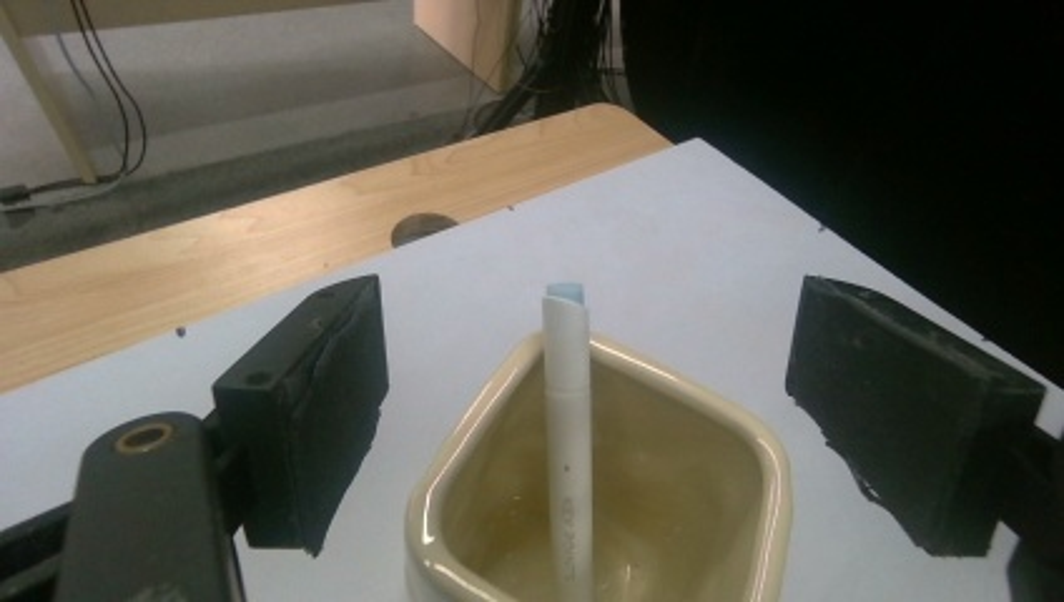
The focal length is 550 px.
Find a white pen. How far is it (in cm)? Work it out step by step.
Position in the image: (570, 427)
Opposite edges: (549, 443), (592, 441)
Size in pixels = √((592 − 549)² + (443 − 441)²) = 43 px
Actual size ≈ 1.2 cm
Distance = focal length × actual size / size in pixels = 550 × 1.2 / 43 = 15.3 cm
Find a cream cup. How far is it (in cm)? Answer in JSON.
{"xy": [739, 435], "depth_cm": 14.7}
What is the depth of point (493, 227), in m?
0.348
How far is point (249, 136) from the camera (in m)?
1.528
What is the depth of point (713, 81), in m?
1.112
